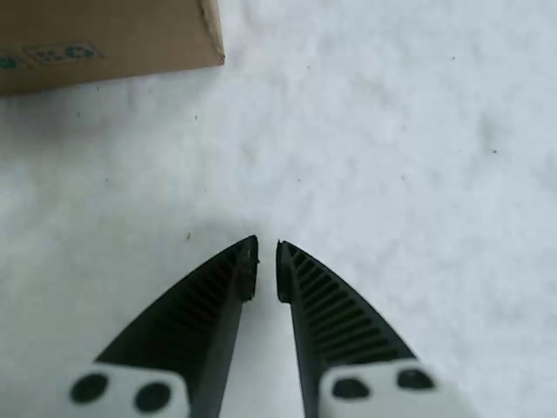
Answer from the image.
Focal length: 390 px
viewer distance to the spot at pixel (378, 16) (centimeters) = 14.1
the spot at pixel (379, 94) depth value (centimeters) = 13.9
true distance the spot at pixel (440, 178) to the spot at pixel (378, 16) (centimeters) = 6.2
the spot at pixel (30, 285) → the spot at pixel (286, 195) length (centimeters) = 9.2
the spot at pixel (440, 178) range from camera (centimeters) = 13.8
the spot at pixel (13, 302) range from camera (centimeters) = 13.3
